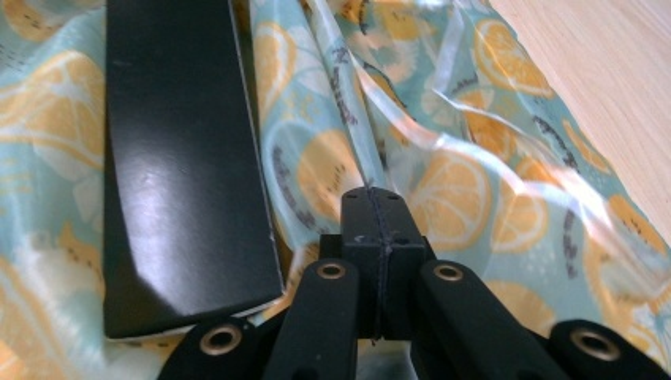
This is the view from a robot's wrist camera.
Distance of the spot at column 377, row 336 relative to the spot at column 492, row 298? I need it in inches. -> Just about 1.2 in.
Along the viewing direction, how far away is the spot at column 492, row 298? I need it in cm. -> About 6.1 cm from the camera.
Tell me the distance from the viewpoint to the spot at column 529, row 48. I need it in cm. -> It's 23.3 cm away.
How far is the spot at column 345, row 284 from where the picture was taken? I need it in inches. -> Roughly 2.6 in from the viewpoint.
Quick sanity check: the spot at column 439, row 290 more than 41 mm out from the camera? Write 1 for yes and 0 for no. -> 1
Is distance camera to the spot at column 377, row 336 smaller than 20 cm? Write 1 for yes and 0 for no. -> 1
